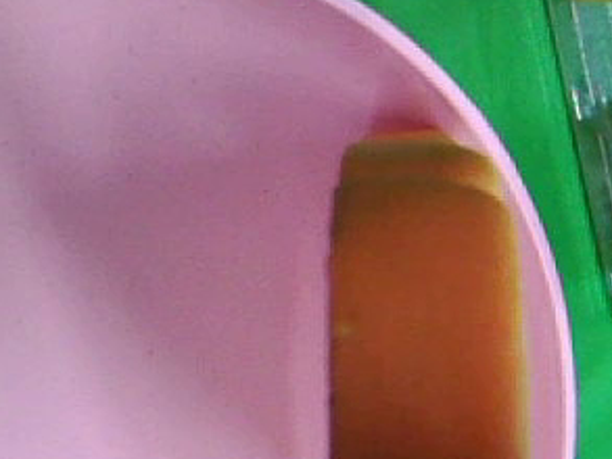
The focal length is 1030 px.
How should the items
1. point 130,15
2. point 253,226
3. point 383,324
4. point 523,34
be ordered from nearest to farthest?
1. point 383,324
2. point 130,15
3. point 253,226
4. point 523,34

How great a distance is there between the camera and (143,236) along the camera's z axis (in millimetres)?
200

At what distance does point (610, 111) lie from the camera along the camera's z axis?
0.255m

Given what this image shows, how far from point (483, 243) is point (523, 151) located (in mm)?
174

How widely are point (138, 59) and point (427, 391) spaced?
0.395 ft

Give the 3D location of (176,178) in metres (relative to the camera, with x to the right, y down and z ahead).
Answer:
(-0.024, -0.010, 0.200)

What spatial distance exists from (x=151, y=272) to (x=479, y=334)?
0.406 feet

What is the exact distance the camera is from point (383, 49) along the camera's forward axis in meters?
0.195

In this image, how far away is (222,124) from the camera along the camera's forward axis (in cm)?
20.1

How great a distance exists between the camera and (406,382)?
0.283ft

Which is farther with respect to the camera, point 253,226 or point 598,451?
point 598,451

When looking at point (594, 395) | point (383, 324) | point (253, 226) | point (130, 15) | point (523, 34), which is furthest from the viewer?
point (594, 395)

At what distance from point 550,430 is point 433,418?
15.5 cm

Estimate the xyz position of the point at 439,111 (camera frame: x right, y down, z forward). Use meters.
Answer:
(0.027, -0.023, 0.204)

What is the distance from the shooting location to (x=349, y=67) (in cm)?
20.0

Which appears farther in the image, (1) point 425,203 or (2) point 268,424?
(2) point 268,424

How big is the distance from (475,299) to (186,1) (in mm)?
114

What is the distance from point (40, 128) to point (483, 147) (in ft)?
0.275

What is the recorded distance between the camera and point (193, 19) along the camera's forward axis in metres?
0.190

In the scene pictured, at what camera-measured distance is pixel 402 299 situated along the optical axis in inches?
3.45

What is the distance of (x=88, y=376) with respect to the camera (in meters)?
0.199

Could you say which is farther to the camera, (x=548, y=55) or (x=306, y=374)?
(x=548, y=55)

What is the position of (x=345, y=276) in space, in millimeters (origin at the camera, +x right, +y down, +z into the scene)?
(3, 4, 89)
